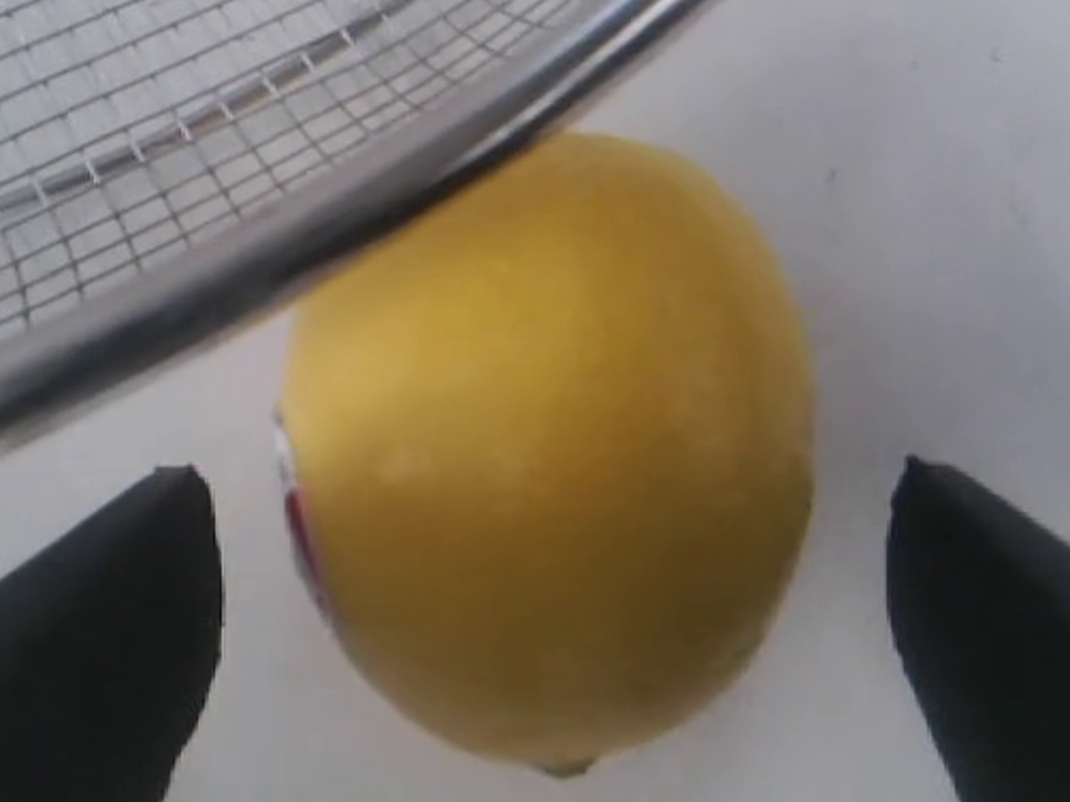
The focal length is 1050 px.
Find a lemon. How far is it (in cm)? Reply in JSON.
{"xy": [548, 397], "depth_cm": 9.2}
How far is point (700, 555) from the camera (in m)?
0.095
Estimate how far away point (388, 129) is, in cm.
14.9
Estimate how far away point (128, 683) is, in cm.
9.6
